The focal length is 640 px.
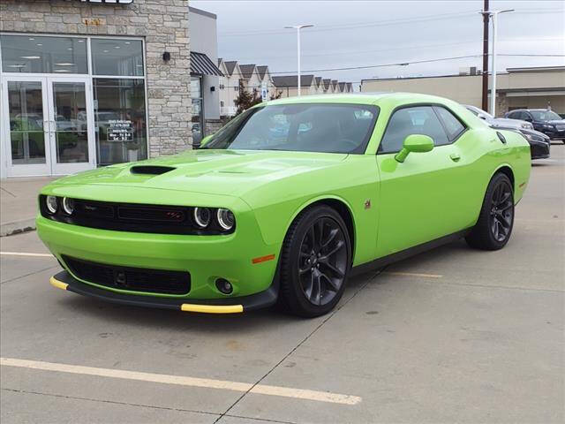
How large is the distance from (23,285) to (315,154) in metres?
2.76

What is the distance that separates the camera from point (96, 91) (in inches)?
588

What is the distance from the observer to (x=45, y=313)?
4.64m

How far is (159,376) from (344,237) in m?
1.61

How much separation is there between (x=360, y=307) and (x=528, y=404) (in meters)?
1.66

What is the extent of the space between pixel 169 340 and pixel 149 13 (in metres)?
12.7

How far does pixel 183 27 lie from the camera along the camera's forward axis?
15.6 m

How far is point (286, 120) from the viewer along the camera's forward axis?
213 inches

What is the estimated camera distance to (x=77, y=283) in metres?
4.42

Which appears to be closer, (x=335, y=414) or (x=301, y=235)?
(x=335, y=414)

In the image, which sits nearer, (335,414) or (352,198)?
(335,414)

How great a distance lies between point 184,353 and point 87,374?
551mm

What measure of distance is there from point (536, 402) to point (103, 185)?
9.38ft

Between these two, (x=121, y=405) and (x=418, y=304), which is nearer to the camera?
(x=121, y=405)

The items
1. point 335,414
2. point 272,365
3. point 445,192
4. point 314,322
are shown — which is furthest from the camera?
point 445,192

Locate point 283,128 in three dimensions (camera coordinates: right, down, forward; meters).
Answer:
(0.01, -0.69, 5.33)

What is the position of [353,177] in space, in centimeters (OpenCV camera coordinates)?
(50, -24, 448)

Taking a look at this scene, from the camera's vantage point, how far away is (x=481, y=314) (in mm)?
4371

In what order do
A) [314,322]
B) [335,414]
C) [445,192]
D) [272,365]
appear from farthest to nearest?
[445,192], [314,322], [272,365], [335,414]

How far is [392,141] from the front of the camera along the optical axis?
5078mm

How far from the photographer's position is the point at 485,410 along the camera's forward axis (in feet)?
9.73

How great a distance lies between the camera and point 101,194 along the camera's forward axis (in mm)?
4070

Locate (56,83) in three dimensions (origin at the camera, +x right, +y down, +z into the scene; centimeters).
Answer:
(-512, -291, 1447)
